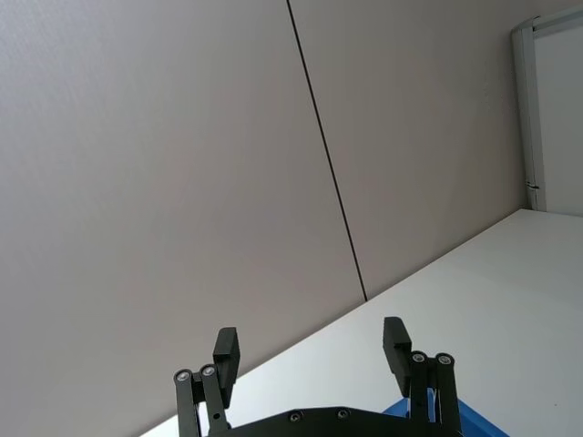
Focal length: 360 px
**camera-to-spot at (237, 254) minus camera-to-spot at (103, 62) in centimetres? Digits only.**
10.2

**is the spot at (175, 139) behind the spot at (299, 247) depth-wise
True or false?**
false

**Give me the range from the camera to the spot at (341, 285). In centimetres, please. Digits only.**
58.5

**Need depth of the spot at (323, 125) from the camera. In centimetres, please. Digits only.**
53.2

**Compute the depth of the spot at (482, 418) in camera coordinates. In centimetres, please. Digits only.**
28.6

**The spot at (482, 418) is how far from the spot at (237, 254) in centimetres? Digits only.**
33.2

